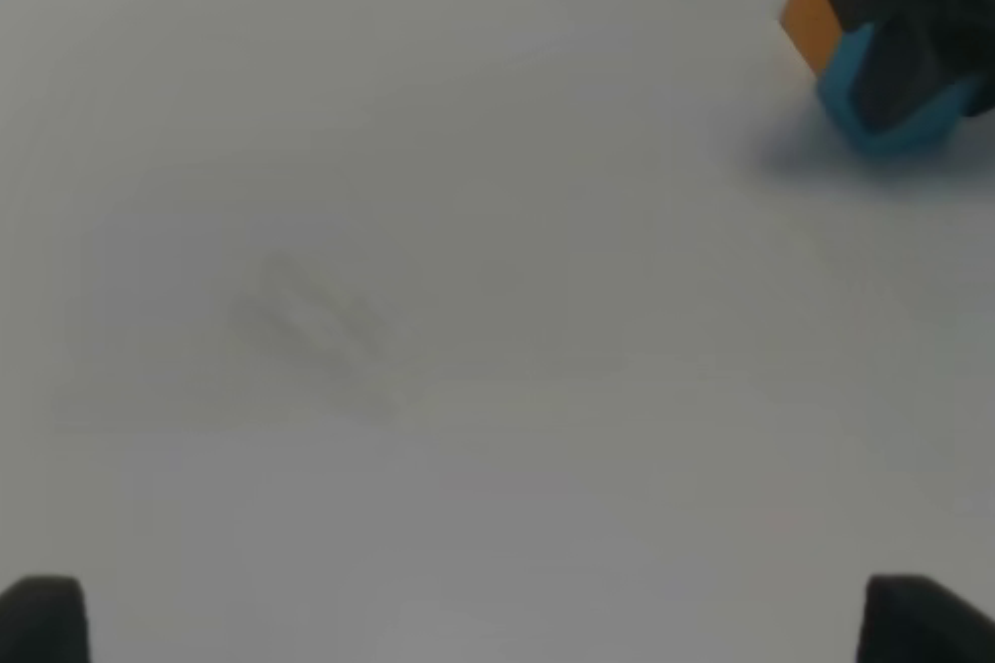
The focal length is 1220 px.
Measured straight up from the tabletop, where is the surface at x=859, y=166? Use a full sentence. The surface at x=859, y=166 is 0mm above the tabletop.
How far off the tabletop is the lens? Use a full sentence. The lens's height over the tabletop is 345mm.
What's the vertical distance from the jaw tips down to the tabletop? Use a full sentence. The fingertips are 226mm off the tabletop.
